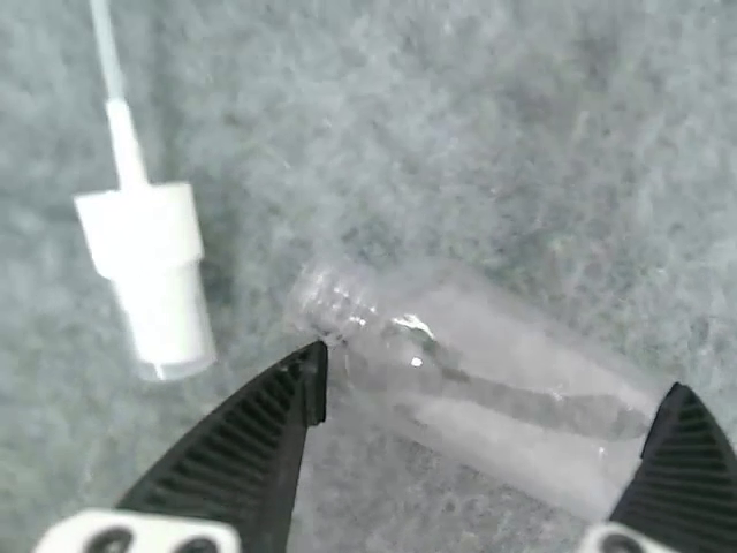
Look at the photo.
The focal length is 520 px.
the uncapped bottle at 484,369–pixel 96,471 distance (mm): 105
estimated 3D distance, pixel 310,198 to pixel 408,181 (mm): 27
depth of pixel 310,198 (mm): 134
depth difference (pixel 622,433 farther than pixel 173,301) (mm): 47
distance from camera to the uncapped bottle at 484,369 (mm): 149
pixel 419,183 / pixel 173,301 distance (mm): 69
